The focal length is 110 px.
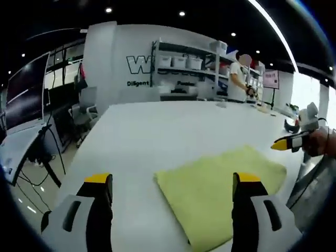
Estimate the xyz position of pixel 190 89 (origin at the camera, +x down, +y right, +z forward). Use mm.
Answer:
(-824, 442, 2367)

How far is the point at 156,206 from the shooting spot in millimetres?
168

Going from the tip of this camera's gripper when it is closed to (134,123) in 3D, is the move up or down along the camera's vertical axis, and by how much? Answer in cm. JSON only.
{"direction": "up", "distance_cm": 6.2}

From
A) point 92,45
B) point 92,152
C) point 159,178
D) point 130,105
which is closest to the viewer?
point 159,178

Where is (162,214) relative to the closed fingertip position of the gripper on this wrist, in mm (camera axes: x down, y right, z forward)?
(108, -12, 27)

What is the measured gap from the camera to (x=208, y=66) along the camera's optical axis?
2.656m

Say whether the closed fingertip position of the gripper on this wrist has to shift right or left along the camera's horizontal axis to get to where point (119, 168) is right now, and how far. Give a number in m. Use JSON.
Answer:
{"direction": "left", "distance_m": 0.132}

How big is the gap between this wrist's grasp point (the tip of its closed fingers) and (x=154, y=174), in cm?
14.5

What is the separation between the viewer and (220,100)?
7.067 feet

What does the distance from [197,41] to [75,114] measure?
3513 mm

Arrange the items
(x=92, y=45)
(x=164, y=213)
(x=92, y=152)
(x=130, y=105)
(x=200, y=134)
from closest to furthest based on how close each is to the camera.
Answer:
1. (x=164, y=213)
2. (x=92, y=152)
3. (x=200, y=134)
4. (x=130, y=105)
5. (x=92, y=45)

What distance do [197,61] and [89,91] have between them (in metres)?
2.226

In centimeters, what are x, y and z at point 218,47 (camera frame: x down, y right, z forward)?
(-202.8, 124.6, 215.6)

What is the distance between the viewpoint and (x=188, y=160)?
301 millimetres

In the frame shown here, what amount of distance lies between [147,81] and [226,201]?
2716mm

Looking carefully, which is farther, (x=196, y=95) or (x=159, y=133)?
(x=196, y=95)

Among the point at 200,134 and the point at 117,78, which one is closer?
the point at 200,134

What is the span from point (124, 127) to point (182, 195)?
408mm

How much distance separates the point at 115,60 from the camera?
79.60 inches

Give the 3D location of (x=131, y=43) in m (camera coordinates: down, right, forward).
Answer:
(-1.954, -0.927, 2.002)

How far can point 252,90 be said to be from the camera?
1158 mm

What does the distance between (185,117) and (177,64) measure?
1855 millimetres

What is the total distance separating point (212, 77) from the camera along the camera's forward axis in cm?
292.9

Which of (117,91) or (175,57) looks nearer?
(175,57)

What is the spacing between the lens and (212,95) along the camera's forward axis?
7.857ft

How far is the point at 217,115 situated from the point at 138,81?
7.356 ft

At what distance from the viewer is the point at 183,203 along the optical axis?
175 millimetres
